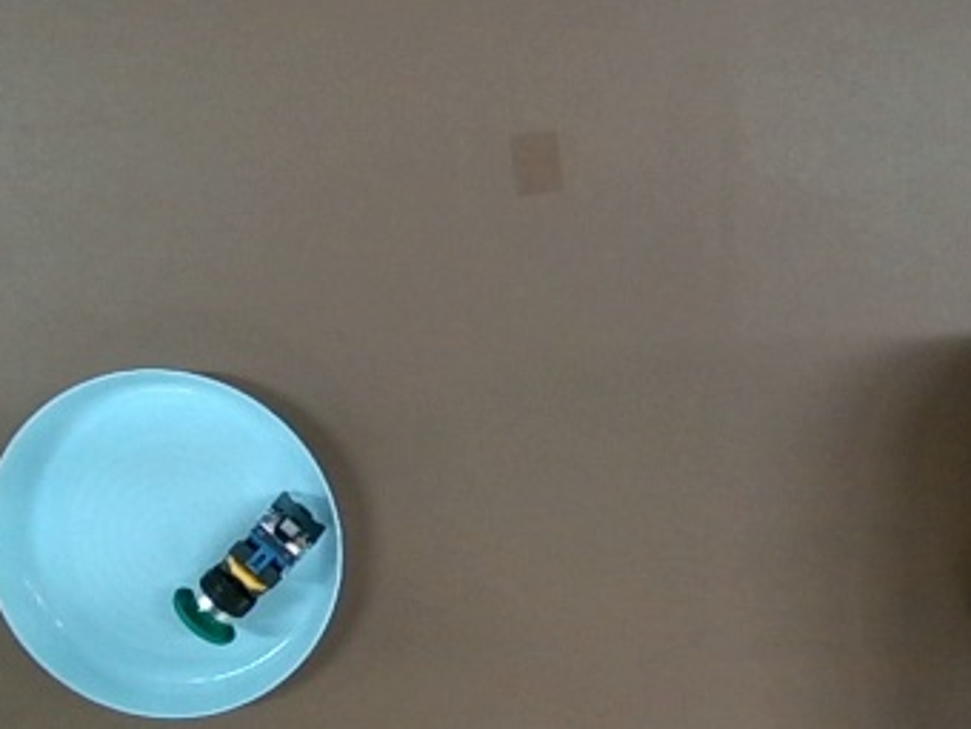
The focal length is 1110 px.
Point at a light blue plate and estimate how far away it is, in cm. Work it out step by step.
Position in the image: (129, 484)
Opposite edges: (162, 373), (162, 716)
Size in pixels = 716 - 373 = 343 px
Physical size ≈ 18.3 cm
Distance from the camera = focal length × physical size / size in pixels = 1110 × 18.3 / 343 = 59.2 cm
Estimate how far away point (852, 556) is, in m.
0.590
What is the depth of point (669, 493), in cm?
58.5
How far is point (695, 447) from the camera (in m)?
0.580
